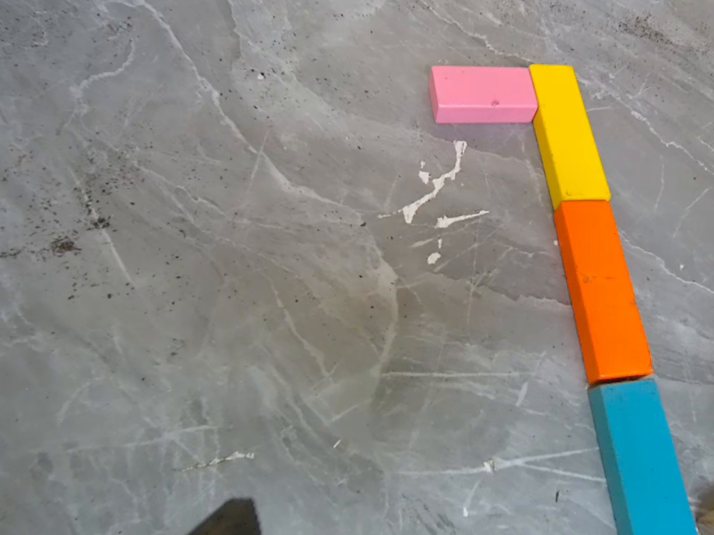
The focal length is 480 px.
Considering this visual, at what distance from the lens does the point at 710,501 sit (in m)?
0.19

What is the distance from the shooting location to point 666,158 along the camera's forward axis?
10.38 inches

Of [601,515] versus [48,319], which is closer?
[601,515]

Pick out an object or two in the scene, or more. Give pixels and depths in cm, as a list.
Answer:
- worktop [127,287]: 23.6 cm

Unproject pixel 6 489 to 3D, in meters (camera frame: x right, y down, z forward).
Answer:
(-0.117, 0.073, 0.207)

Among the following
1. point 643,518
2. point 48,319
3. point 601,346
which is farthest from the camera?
point 48,319

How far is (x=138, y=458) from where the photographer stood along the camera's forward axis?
8.23 inches

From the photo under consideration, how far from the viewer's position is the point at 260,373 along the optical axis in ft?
0.72

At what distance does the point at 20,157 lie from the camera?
262mm

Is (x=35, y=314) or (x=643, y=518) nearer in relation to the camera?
(x=643, y=518)

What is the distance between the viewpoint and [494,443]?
8.00 inches

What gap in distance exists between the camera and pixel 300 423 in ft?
0.69

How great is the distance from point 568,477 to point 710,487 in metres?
0.07

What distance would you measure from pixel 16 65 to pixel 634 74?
35.1cm

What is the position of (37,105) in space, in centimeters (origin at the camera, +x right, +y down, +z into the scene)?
(-14.6, -7.3, 27.4)

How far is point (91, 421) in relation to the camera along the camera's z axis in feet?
0.70

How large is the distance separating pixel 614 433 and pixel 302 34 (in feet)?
0.87

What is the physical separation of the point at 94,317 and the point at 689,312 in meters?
0.28
